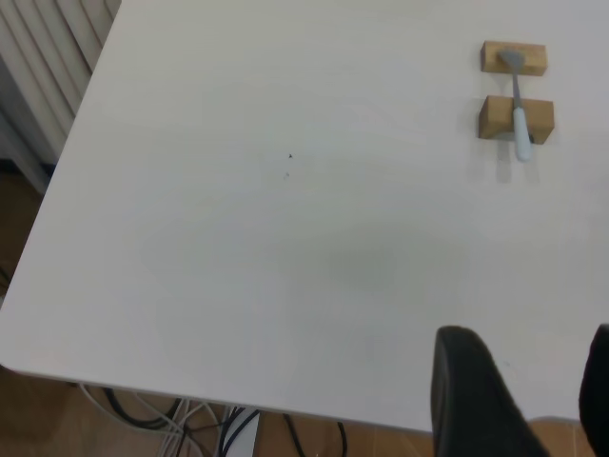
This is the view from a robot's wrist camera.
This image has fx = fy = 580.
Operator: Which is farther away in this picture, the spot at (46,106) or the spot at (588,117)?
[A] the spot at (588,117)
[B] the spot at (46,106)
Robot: [B] the spot at (46,106)
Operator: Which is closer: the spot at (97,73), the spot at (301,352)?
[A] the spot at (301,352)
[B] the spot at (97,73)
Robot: [A] the spot at (301,352)
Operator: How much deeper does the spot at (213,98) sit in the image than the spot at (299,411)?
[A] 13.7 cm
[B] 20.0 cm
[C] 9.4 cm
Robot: [A] 13.7 cm
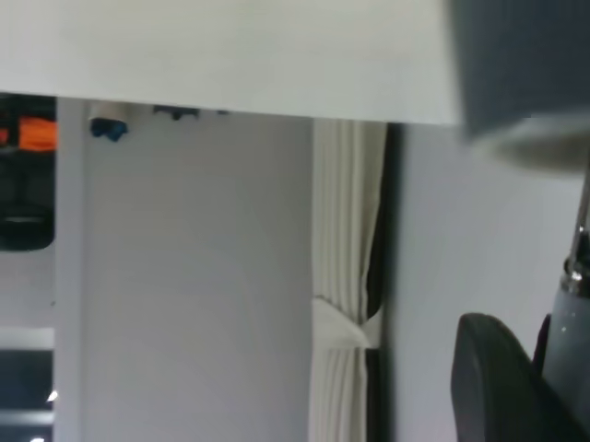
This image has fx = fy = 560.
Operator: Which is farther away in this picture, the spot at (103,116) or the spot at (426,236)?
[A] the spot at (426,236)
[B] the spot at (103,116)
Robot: [B] the spot at (103,116)
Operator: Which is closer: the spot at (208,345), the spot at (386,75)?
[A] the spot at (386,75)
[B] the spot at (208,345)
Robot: [A] the spot at (386,75)
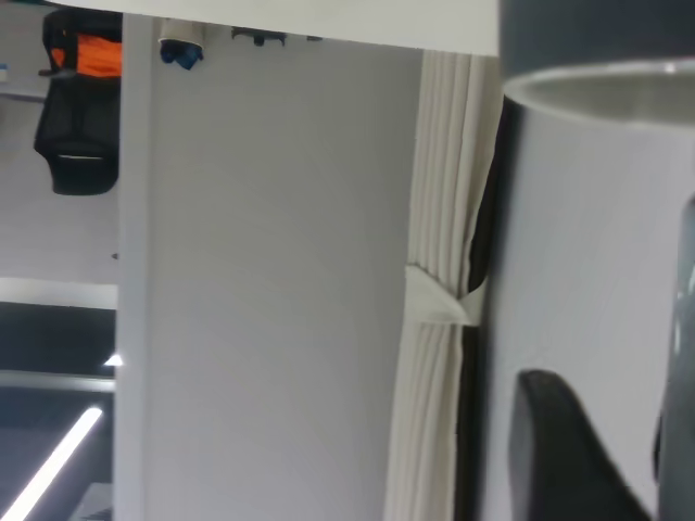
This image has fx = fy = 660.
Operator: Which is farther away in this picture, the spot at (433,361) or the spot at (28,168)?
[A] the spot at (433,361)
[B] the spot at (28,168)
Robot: [B] the spot at (28,168)
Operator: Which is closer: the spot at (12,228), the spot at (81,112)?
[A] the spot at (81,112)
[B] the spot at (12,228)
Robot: [A] the spot at (81,112)
